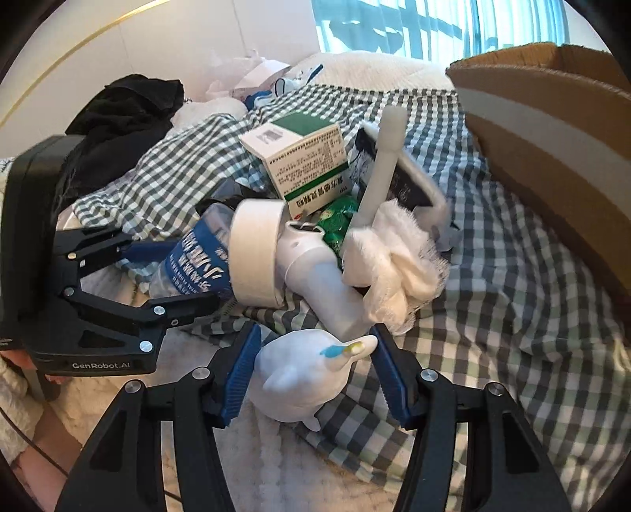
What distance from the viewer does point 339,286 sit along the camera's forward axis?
0.153 m

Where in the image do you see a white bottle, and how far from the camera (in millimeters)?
(320, 284), 158 millimeters

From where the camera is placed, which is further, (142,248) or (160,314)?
(142,248)

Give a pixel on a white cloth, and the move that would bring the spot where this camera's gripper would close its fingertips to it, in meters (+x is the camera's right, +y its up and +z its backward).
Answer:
(394, 268), offset (0.039, 0.034, 0.013)

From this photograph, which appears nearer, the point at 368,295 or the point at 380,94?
the point at 368,295

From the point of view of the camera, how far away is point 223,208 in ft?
0.514

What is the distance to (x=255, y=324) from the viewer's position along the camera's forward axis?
0.364 ft

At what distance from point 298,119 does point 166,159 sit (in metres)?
0.192

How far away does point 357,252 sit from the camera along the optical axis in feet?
0.363

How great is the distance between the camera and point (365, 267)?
0.358 ft

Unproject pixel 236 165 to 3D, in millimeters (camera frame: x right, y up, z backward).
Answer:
(-101, 128, -284)

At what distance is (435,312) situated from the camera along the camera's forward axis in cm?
14.5

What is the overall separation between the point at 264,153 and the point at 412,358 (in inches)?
7.20

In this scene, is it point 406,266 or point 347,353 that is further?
point 406,266

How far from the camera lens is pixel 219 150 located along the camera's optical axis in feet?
0.889

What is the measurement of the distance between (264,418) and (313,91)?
0.545 metres

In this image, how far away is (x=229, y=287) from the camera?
156 mm

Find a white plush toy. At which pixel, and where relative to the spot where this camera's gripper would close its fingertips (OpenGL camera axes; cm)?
[308, 378], offset (-0.4, -0.9, 4.0)

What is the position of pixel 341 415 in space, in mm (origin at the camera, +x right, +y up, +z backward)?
(16, -90, -124)

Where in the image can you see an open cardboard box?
(552, 158)

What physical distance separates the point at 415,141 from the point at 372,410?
12.73 inches
